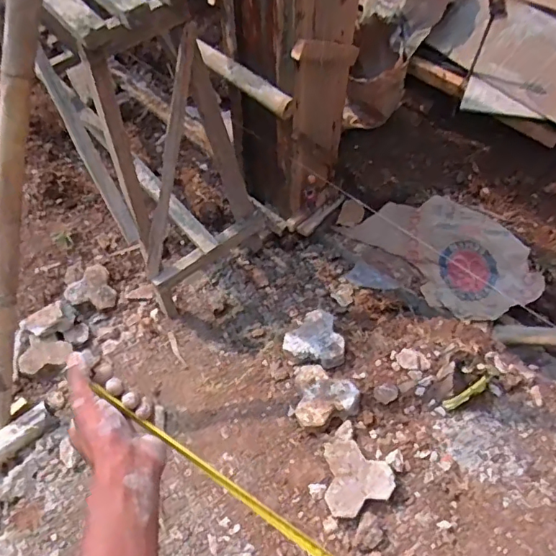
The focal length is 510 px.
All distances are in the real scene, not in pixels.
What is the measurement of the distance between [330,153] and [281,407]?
101.1 centimetres

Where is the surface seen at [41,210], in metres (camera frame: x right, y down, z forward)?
(-0.988, -0.281, 2.127)

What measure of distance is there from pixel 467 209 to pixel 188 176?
121.6 cm

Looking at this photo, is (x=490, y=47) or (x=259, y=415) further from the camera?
(x=490, y=47)

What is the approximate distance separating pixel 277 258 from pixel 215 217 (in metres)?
0.34

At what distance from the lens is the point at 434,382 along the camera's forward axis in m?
1.48

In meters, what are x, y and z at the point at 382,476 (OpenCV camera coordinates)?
(0.272, 0.518, 1.331)

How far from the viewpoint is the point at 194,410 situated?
1.58 m

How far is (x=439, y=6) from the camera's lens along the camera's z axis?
1882 mm

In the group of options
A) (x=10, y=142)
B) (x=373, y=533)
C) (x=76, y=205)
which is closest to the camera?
(x=10, y=142)

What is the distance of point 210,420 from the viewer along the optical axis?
1561 millimetres

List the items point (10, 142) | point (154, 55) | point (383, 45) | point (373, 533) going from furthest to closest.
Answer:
point (154, 55) → point (383, 45) → point (373, 533) → point (10, 142)

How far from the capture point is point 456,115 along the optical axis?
1.97 m

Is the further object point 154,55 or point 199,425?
point 154,55

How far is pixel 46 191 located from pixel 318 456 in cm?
160.9

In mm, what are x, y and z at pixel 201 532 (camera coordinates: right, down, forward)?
(-204, 676, 1354)

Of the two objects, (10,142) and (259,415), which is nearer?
(10,142)

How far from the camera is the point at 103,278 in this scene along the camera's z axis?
80.98 inches

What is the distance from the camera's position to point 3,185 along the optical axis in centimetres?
122.5

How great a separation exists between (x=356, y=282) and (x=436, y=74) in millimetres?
848

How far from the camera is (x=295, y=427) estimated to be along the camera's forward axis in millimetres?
1483

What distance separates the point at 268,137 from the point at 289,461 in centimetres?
113.5

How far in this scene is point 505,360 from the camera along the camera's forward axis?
1579 mm
